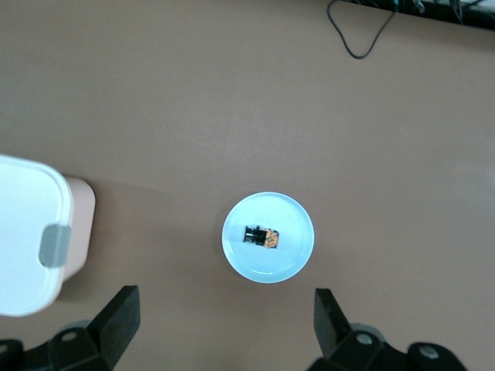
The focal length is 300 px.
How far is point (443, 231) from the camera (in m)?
0.632
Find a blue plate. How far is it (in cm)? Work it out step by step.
Pixel: (272, 210)
Endpoints: (222, 238), (313, 238)
Apparent size = 313 - 222 = 91 px
Real size ≈ 18.4 cm
Distance from the camera = focal length · real size / apparent size = 300 · 18.4 / 91 = 60.7 cm
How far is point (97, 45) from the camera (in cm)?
59.8
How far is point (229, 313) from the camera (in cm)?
62.4
